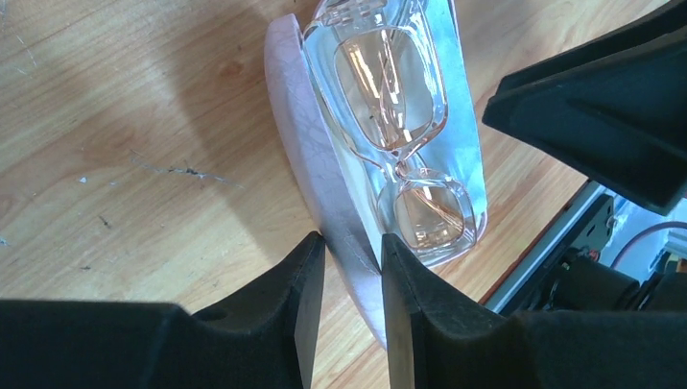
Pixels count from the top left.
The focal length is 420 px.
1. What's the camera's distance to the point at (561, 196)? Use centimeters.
about 36.3 centimetres
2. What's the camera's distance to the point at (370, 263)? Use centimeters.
about 14.6 centimetres
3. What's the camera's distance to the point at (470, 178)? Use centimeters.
about 19.6 centimetres
